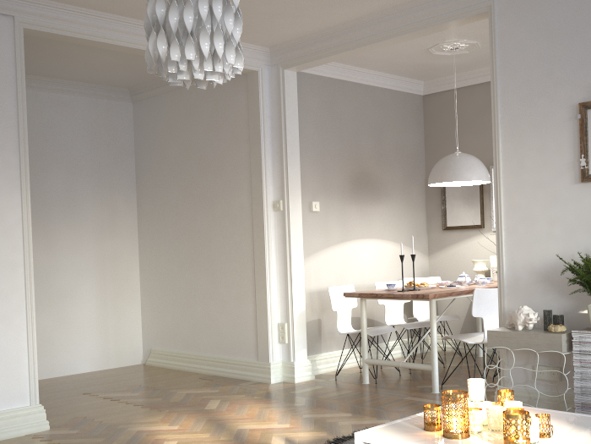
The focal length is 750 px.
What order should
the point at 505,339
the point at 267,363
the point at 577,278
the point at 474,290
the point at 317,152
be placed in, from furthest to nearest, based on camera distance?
the point at 317,152
the point at 267,363
the point at 474,290
the point at 505,339
the point at 577,278

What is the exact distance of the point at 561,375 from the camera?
4498 millimetres

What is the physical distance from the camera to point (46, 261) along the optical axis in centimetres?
703

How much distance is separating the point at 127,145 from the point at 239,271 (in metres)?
2.07

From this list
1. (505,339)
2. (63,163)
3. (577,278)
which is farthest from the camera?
(63,163)

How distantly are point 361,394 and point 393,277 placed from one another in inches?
80.1

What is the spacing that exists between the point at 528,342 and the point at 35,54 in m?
4.50

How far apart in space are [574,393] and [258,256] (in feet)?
9.35

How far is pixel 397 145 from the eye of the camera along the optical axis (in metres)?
7.56

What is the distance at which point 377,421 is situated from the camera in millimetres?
4695

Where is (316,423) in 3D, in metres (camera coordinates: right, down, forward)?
(0.13, 1.28, 4.72)

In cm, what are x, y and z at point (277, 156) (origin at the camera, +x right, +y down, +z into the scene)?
(-15, -55, 637)

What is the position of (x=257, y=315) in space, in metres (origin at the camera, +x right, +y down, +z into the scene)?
(-0.32, 0.79, 6.35)

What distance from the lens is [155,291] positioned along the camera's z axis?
7.49 m

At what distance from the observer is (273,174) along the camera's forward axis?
20.9ft

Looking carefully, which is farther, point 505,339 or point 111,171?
point 111,171

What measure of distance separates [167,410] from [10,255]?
1.52m

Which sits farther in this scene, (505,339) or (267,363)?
(267,363)

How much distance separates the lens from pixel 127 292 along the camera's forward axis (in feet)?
24.9

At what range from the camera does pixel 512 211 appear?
4.76 meters

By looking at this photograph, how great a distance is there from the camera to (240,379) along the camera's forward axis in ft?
21.2

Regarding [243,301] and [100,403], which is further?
[243,301]

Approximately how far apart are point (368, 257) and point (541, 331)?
2914 mm
